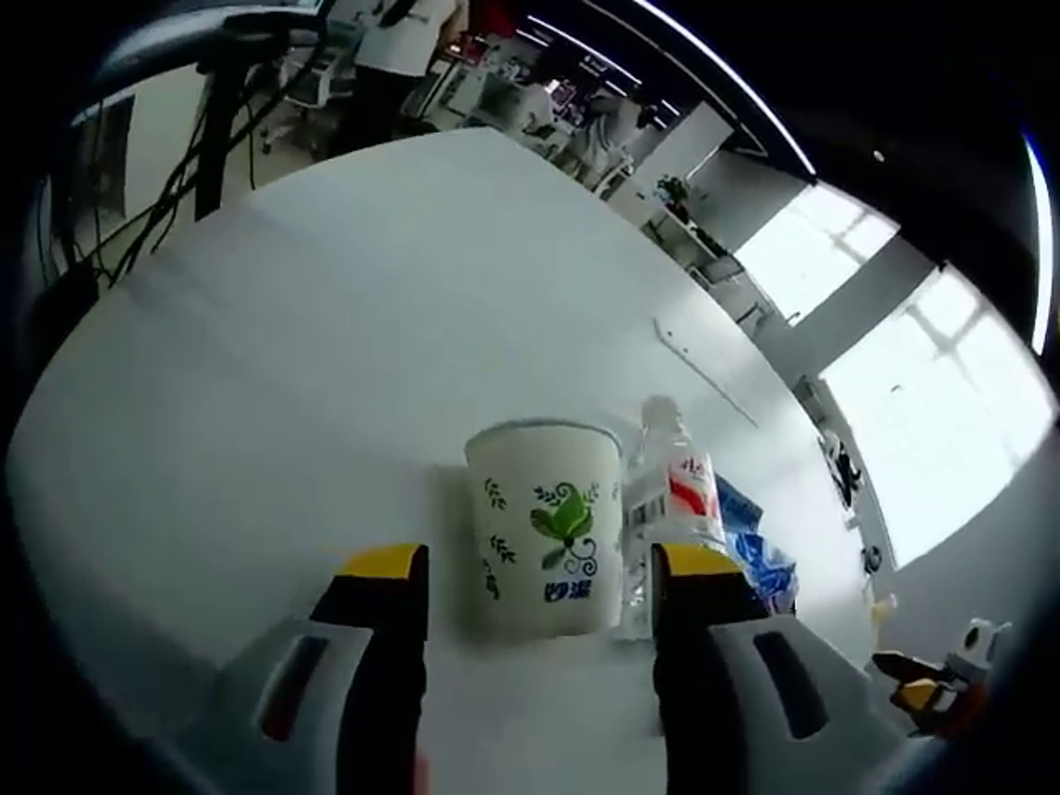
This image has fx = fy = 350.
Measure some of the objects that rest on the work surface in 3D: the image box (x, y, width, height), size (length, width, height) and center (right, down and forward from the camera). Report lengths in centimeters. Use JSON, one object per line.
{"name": "white paper cup", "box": [465, 419, 158, 220], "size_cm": [7.9, 4.6, 7.1], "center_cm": [0.0, 5.7, 12.9]}

